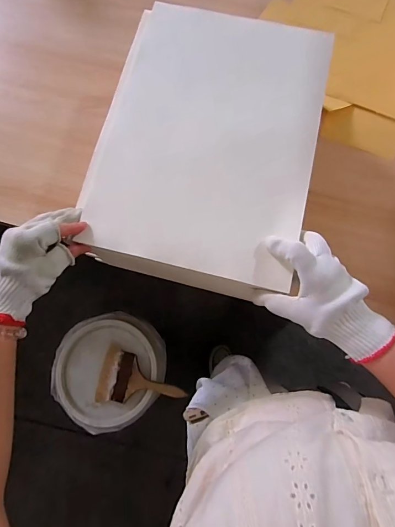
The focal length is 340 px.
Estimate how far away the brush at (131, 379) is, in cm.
81.4
